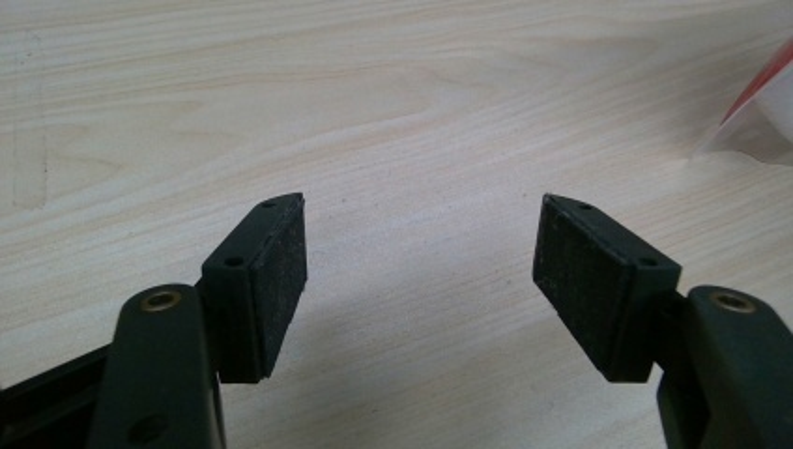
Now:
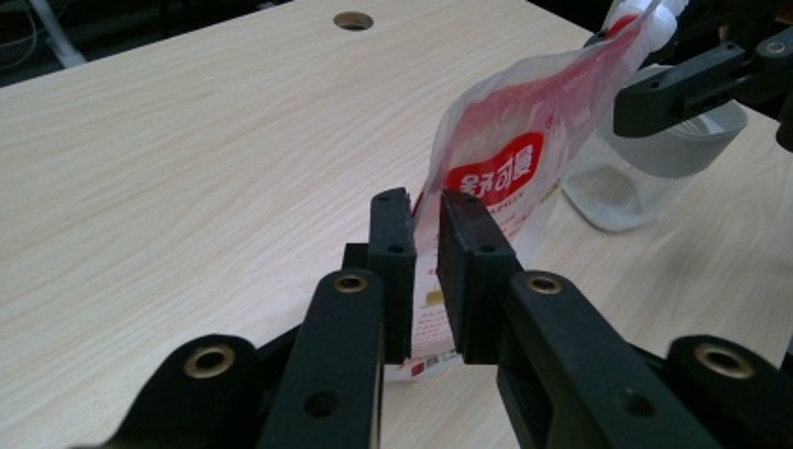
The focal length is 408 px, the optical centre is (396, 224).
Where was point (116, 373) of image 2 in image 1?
[379, 28]
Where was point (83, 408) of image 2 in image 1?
[341, 46]
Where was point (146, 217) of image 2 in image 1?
out of view
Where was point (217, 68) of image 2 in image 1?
out of view
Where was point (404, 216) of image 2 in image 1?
on the gripper
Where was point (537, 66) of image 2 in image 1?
moved
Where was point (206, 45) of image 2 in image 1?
out of view
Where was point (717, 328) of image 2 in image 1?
out of view
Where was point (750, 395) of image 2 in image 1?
on the gripper
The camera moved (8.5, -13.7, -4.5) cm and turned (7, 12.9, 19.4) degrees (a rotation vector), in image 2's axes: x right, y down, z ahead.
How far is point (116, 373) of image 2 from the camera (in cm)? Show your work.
Match in image 1: (379, 28)
Lens distortion: small
Without the rotation = (379, 28) rotated by (-7, -12.9, -19.4) degrees = (232, 109)
Shift in y = 109 - 373 = -264 px
Pixels from centre = 109 - 224 = -115 px
Depth = (focal length * move down - pixels from centre * move ahead) / shift = (408 * (-13.7) - (-115) * (-4.5)) / (-264) = (-5589.6 - 517.5) / (-264) = -6107.1 / (-264) = 23.1 cm
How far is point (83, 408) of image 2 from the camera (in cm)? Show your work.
Match in image 1: (341, 46)
Lens distortion: small
Without the rotation = (341, 46) rotated by (-7, -12.9, -19.4) degrees = (198, 136)
Shift in y = 136 - 408 = -272 px
Pixels from centre = 136 - 224 = -88 px
Depth = (focal length * move down - pixels from centre * move ahead) / shift = (408 * (-13.7) - (-88) * (-4.5)) / (-272) = (-5589.6 - 396) / (-272) = -5985.6 / (-272) = 22.0 cm
